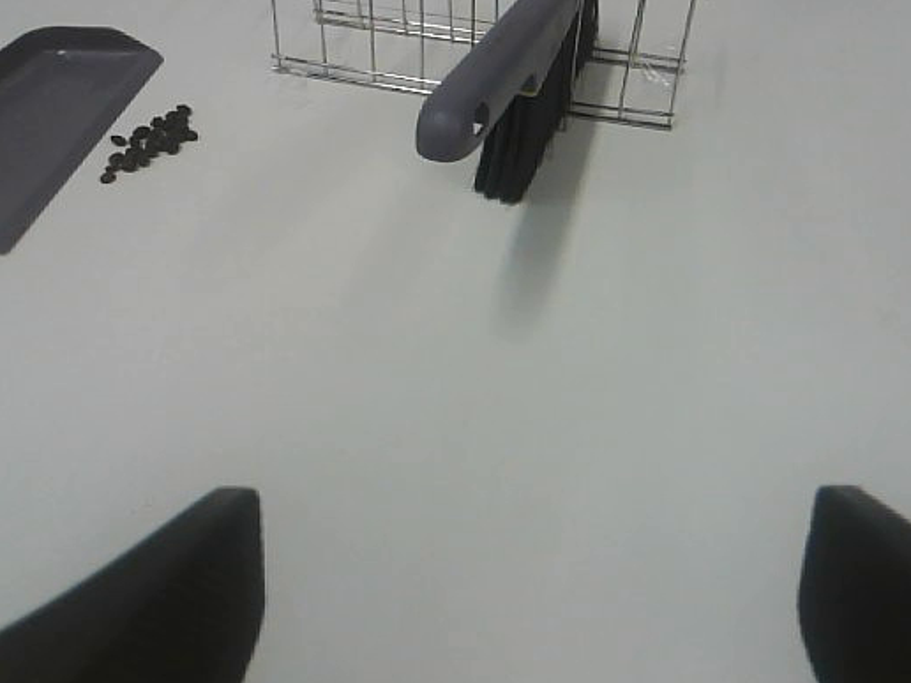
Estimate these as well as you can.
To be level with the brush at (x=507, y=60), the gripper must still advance 36.5 centimeters.
